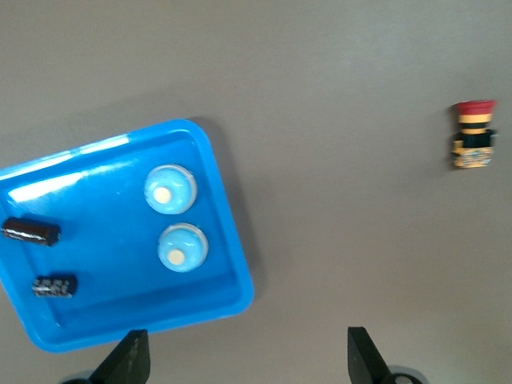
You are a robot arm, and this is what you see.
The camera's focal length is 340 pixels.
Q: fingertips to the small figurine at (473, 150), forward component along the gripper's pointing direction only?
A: 24.5cm.
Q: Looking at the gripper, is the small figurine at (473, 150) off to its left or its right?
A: Right.
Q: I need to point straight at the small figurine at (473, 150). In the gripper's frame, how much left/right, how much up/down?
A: 25.4cm to the right, 10.3cm up.
